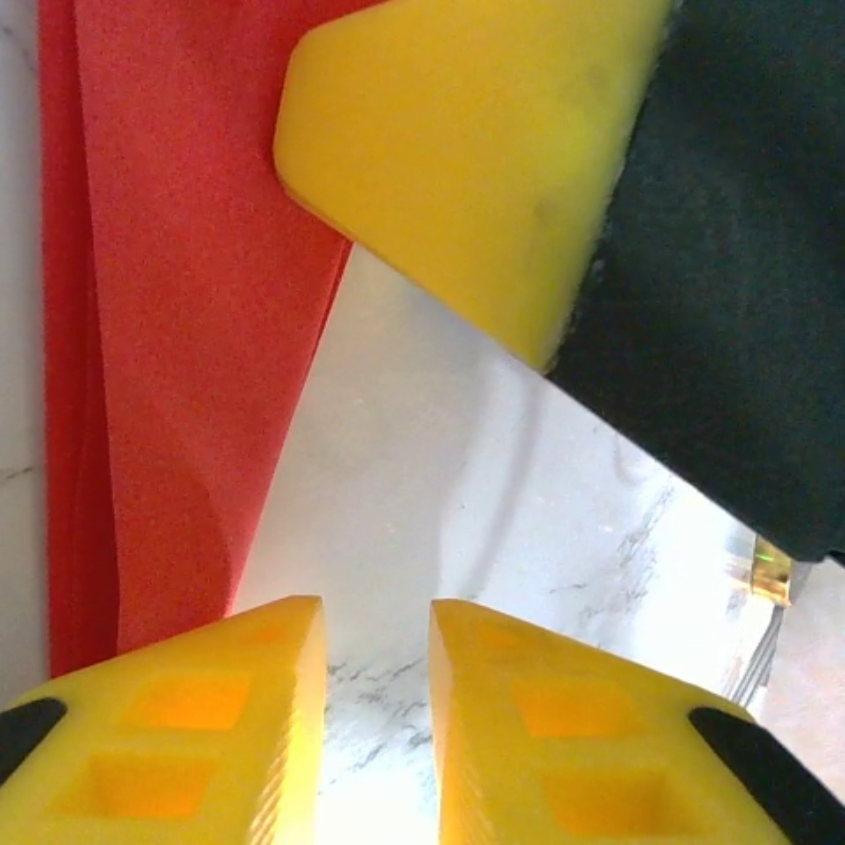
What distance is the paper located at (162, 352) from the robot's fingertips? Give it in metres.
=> 0.048 metres.
